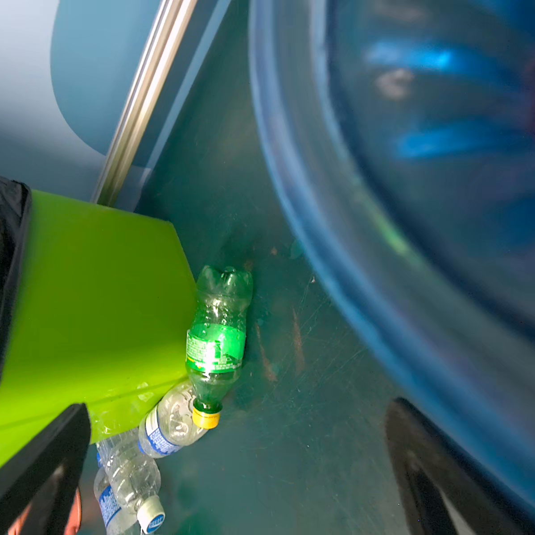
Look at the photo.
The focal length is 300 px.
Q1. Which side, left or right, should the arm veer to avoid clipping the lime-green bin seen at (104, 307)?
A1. right

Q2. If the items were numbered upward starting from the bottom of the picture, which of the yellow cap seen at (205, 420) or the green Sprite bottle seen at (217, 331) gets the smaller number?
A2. the yellow cap

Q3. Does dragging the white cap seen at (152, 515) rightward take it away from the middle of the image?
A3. no

